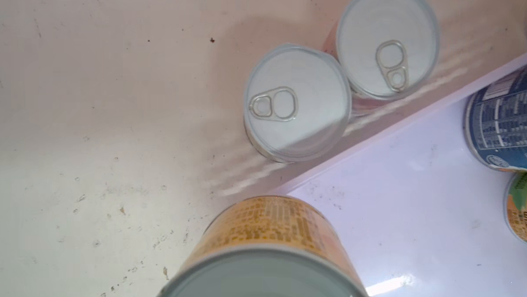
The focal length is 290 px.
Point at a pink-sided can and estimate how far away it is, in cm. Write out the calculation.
Location: (381, 40)
Edge pixels: (340, 64), (436, 19)
Apparent span = √((436 - 340)² + (64 - 19)²) = 106 px
True span ≈ 7.4 cm
Depth = focal length · true span / apparent span = 290 · 7.4 / 106 = 20.2 cm
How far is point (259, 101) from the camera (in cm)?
20.1
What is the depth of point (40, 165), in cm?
24.9
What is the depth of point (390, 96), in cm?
20.8
